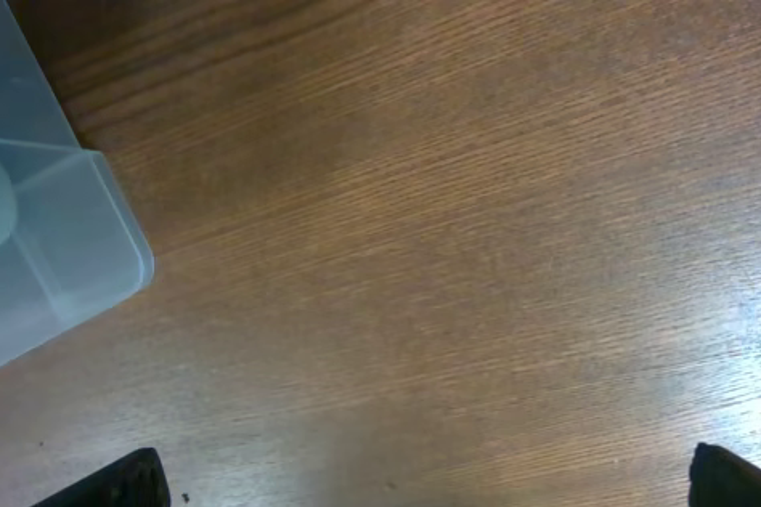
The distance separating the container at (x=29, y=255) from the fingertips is 29.9 centimeters.
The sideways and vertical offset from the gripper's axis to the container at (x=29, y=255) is 22.0 centimeters left and 3.4 centimeters down.
